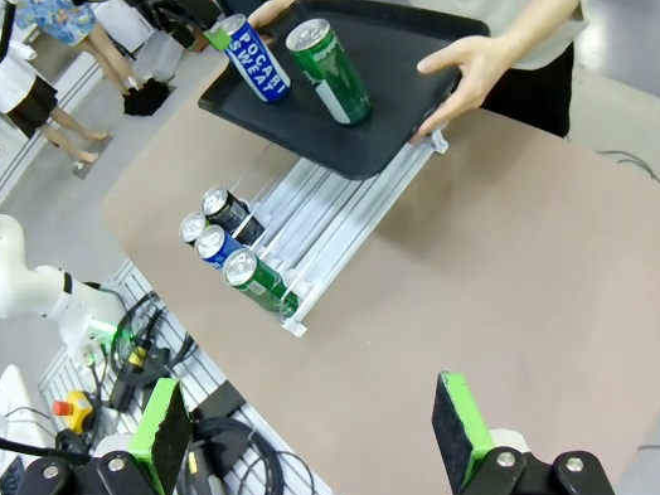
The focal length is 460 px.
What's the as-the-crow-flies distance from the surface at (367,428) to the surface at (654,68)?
Estimated: 195.6 cm.
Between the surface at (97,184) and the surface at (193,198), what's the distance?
Roughly 245.8 cm in a straight line.
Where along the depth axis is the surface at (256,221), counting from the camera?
Around 74.7 cm.
